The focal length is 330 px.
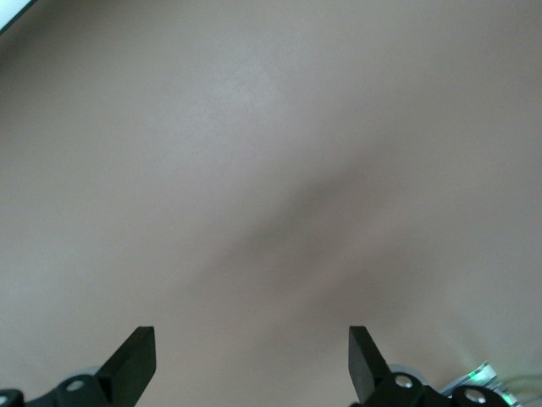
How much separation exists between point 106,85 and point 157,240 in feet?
0.808

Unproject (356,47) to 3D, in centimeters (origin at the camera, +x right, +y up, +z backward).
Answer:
(12.3, 23.6, -48.2)

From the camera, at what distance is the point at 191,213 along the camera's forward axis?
20.69 inches

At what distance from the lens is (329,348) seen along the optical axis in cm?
58.9

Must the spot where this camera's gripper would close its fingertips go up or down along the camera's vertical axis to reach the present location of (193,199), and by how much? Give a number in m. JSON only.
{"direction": "up", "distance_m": 0.074}

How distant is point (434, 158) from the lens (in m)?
0.522

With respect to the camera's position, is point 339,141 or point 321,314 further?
point 321,314

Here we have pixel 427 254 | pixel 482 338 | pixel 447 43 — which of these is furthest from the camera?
pixel 482 338

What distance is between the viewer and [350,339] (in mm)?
151

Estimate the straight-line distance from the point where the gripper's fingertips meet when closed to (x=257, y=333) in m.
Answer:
0.443

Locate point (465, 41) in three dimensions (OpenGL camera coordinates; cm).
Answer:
(28.7, 24.7, -48.6)

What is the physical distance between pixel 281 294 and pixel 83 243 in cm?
33.6

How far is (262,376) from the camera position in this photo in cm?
59.6

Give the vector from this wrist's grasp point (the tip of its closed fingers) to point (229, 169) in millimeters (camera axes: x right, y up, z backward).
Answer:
(-58, 121, -348)

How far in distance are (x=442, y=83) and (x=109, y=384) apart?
21.92 inches

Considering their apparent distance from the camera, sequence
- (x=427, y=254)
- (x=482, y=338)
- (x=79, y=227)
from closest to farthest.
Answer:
(x=79, y=227), (x=427, y=254), (x=482, y=338)

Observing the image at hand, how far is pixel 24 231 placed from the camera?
0.521m

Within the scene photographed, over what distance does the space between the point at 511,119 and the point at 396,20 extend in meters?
0.240

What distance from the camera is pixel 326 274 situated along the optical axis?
21.96 inches

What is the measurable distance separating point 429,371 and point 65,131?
74.6 cm

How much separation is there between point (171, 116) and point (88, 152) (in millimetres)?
140

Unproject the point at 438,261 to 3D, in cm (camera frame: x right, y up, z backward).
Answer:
(28.3, -9.3, -56.1)

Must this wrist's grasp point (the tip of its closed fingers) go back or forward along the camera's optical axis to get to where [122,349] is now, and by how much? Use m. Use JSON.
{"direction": "back", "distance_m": 0.035}

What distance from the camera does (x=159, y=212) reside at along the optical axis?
1.717 ft

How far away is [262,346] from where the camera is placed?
582 mm

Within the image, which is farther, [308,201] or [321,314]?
[321,314]

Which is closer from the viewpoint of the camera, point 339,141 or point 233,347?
point 339,141
